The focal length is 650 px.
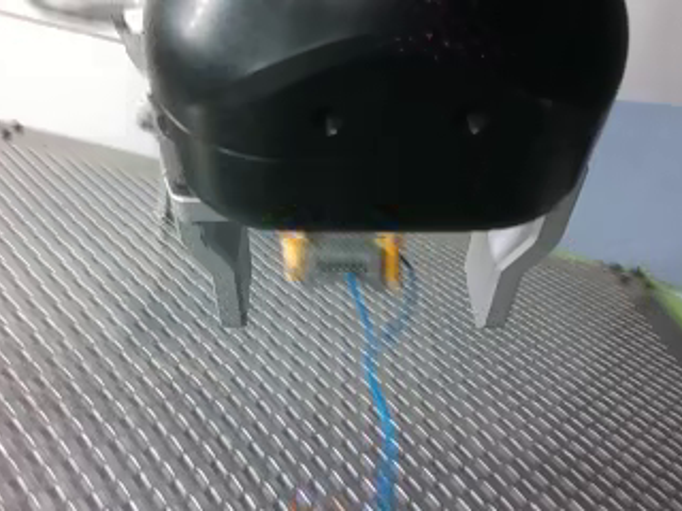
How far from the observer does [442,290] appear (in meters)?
0.650

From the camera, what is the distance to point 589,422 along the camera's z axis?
0.512 metres

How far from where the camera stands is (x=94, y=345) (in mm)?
446

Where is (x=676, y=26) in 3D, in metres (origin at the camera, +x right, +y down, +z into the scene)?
(0.517, -0.353, 1.038)

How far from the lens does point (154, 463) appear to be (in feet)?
1.212

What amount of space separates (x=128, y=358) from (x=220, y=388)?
6.8cm

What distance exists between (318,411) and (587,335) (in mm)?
323

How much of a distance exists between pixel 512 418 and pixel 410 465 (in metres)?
0.112

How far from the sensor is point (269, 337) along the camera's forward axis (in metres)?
0.509

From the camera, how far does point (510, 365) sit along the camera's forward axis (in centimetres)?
55.9

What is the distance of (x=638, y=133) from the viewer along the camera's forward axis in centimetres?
104.9

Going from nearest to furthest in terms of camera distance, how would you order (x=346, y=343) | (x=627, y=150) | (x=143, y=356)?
(x=143, y=356) → (x=346, y=343) → (x=627, y=150)

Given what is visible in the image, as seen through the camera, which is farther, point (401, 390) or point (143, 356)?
point (401, 390)

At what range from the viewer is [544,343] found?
60.6cm

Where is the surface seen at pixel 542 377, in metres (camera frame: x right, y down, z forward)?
(0.169, 0.104, 0.552)

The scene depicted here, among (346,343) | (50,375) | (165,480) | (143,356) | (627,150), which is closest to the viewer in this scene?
(165,480)

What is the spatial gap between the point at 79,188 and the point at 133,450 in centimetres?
37.2

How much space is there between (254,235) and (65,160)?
241mm

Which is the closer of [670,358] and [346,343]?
[346,343]

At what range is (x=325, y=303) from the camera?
0.574m

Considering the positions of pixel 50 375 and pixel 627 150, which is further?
pixel 627 150

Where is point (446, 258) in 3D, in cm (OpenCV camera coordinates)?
(11.7, 0.4, 72.2)
